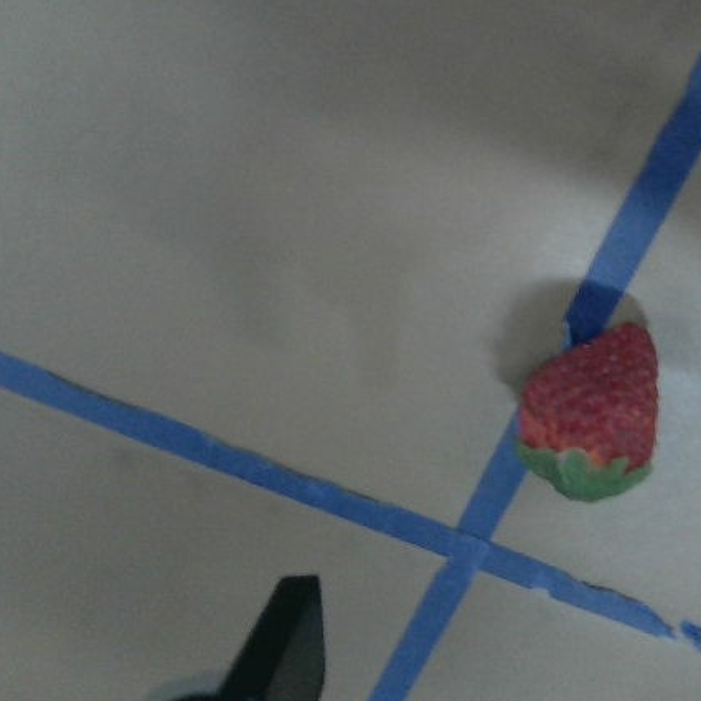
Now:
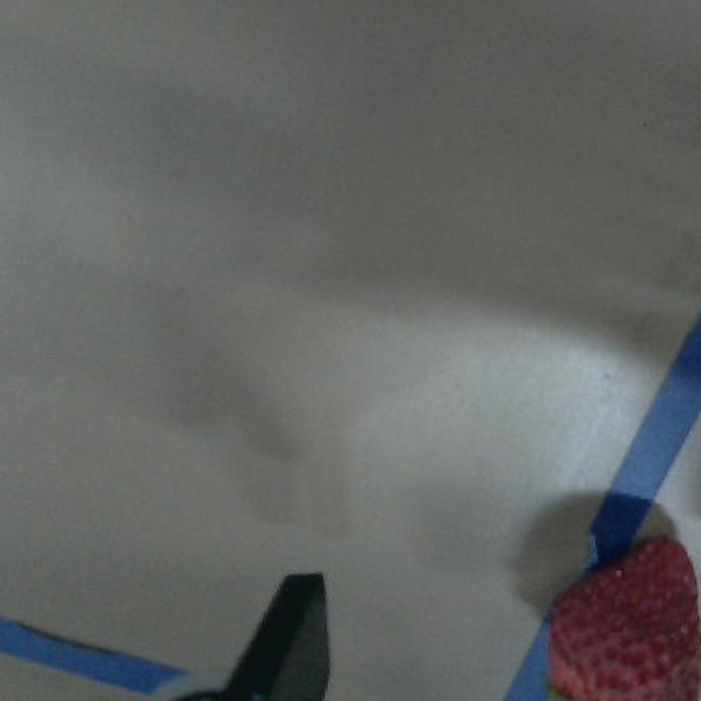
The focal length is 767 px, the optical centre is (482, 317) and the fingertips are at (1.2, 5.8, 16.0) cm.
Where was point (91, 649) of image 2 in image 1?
[114, 402]
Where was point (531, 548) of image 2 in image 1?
[511, 330]
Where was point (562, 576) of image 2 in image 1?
[537, 358]
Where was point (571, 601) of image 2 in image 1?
[542, 370]
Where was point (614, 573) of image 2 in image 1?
[582, 346]
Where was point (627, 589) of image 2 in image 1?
[592, 356]
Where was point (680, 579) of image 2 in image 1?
[641, 354]
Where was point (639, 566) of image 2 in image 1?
[605, 341]
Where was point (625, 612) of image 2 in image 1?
[588, 372]
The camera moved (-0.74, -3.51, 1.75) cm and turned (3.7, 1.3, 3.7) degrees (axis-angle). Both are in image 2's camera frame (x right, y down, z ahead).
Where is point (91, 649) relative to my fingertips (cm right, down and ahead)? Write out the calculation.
In image 1: (114, 402)
Lens distortion: small
Without the rotation = (114, 402) rotated by (-3.7, -1.3, -3.7) degrees = (96, 479)
Parallax in y = 479 − 649 = -170 px
Pixels from centre = 479 − 317 = 162 px
Depth = (focal length × move down − pixels from centre × move ahead) ÷ parallax = (767 × (-3.51) − 162 × 1.75) ÷ (-170) = (-2692.17 − 283.5) ÷ (-170) = -2975.67 ÷ (-170) = 17.5 cm
Right of the camera = (x − centre x) × depth ÷ focal length = (91 − 482) × 17.5 ÷ 767 = -8.9 cm
Down from the camera = (y − centre y) × depth ÷ focal length = (649 − 317) × 17.5 ÷ 767 = 7.6 cm
Offset = (right, down, depth) − fingertips = (-8.9, 7.6, 17.5) − (1.2, 5.8, 16.0) = (-10.1, 1.8, 1.5) cm
Would closing now pinch that exact spot? no
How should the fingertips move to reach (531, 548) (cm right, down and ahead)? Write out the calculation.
In image 1: (511, 330)
Lens distortion: small
Without the rotation = (511, 330) rotated by (-3.7, -1.3, -3.7) degrees = (496, 378)
Parallax in y = 378 − 548 = -170 px
Pixels from centre = 378 − 317 = 61 px
Depth = (focal length × move down − pixels from centre × move ahead) ÷ parallax = (767 × (-3.51) − 61 × 1.75) ÷ (-170) = (-2692.17 − 106.75) ÷ (-170) = -2798.92 ÷ (-170) = 16.5 cm
Right of the camera = (x − centre x) × depth ÷ focal length = (531 − 482) × 16.5 ÷ 767 = 1.1 cm
Down from the camera = (y − centre y) × depth ÷ focal length = (548 − 317) × 16.5 ÷ 767 = 5.0 cm
Offset = (right, down, depth) − fingertips = (1.1, 5.0, 16.5) − (1.2, 5.8, 16.0) = (-0.1, -0.8, 0.5) cm
Would closing now pinch that exact spot? maybe
